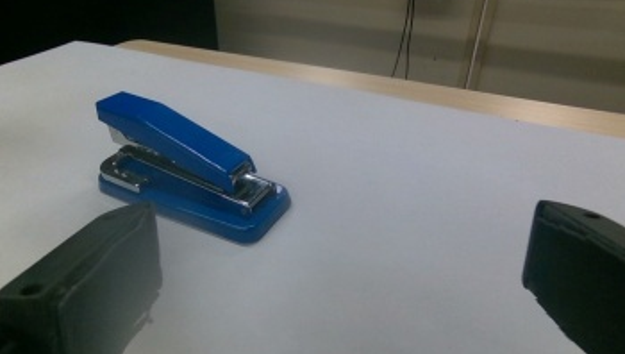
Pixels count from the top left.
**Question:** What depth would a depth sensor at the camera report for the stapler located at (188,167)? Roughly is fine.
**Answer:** 230 mm

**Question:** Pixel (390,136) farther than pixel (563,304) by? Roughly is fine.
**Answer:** 235 mm

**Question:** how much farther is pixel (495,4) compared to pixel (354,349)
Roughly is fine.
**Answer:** 1088 mm

